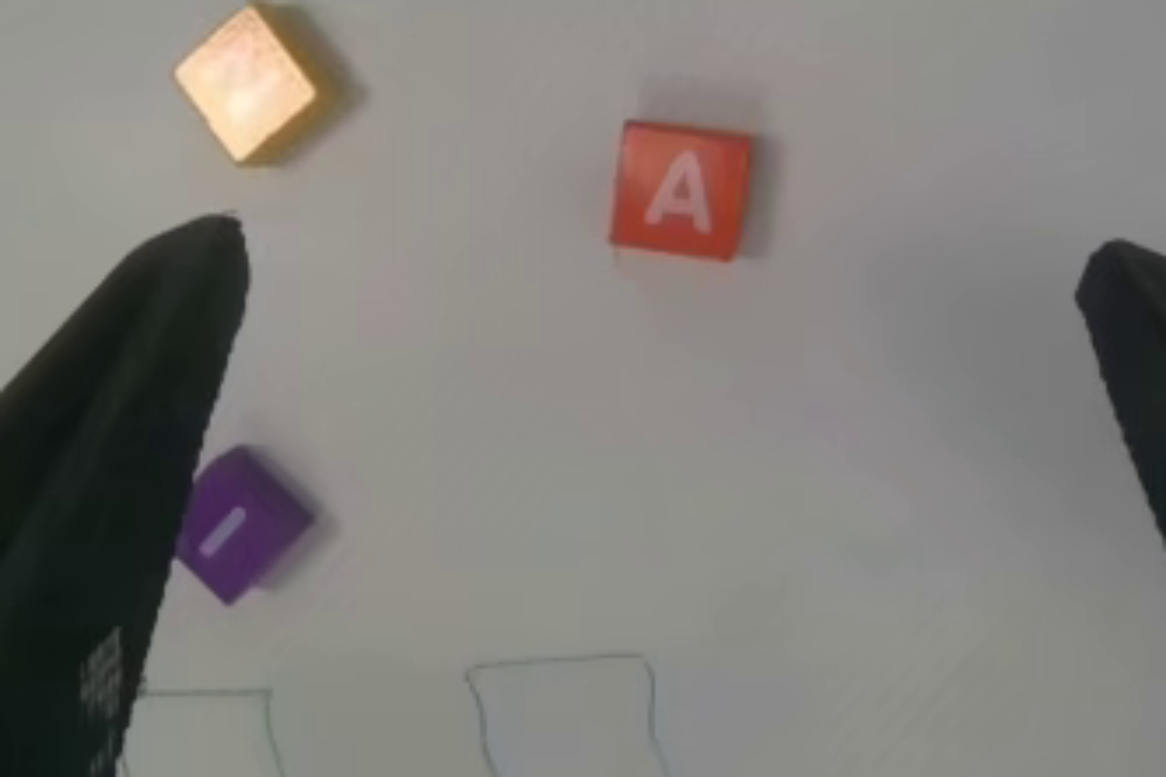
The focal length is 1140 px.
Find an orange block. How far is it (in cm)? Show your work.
Position in the image: (688, 166)
Edges: (672, 253), (689, 128)
Size in the image = √((689 - 672)² + (253 - 128)²) = 126 px
Actual size ≈ 2.9 cm
Depth = focal length · actual size / size in the image = 1140 · 2.9 / 126 = 26.2 cm
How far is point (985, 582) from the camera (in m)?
0.282
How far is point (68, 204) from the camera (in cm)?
31.0
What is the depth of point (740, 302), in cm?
28.3
